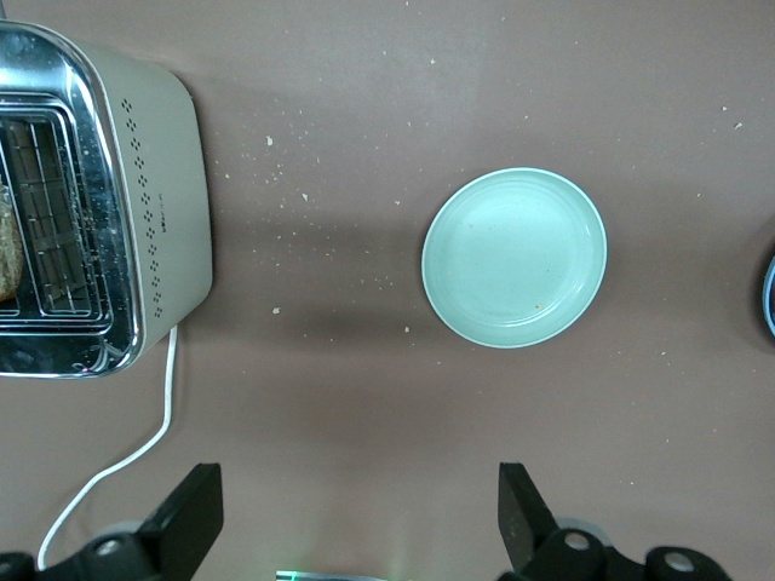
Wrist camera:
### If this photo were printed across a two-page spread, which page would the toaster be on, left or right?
left

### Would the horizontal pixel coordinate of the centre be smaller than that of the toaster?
no

